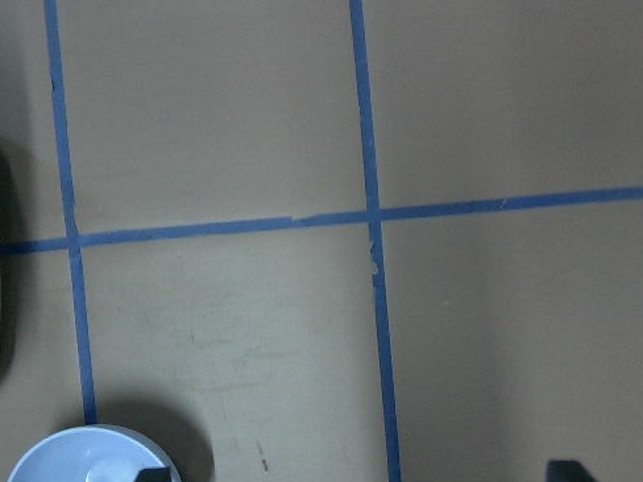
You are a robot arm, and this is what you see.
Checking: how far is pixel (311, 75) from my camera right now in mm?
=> About 475 millimetres.
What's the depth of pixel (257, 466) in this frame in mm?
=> Maybe 480 millimetres.
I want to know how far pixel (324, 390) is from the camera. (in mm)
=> That's 478 millimetres.
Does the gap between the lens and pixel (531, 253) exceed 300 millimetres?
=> Yep.
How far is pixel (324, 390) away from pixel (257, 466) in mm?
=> About 82 millimetres.
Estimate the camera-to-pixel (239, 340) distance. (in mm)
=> I'd estimate 479 millimetres.
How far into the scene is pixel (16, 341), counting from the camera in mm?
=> Roughly 483 millimetres from the viewpoint.
